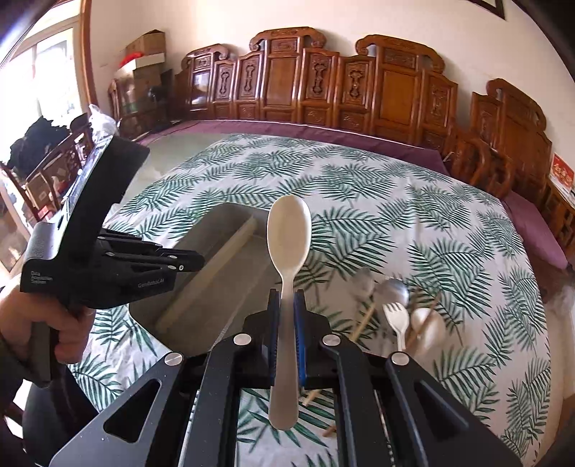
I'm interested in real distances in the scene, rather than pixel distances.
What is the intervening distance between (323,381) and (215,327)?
197 millimetres

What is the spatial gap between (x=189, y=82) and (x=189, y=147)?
1.28 metres

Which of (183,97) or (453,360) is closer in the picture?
(453,360)

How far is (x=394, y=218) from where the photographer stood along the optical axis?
366 mm

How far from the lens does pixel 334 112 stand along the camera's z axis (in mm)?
1089

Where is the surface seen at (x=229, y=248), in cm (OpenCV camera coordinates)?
(-7.7, 0.9, 29.8)

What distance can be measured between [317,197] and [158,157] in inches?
22.56

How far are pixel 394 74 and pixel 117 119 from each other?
198.9 cm

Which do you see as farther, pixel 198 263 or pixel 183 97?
pixel 183 97

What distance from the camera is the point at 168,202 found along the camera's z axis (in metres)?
0.41

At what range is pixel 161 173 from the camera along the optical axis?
52.7cm

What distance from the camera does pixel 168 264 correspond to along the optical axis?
0.542 ft

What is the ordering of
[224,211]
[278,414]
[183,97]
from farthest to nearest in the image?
[183,97]
[224,211]
[278,414]

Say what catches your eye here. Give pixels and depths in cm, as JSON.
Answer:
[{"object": "cream plastic spoon", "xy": [288, 244], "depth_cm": 15.0}]

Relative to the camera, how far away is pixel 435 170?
0.77 metres

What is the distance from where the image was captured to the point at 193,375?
0.06m

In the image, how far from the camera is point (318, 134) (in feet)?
3.29

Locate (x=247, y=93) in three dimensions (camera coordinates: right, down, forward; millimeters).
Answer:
(-259, -1001, 1224)
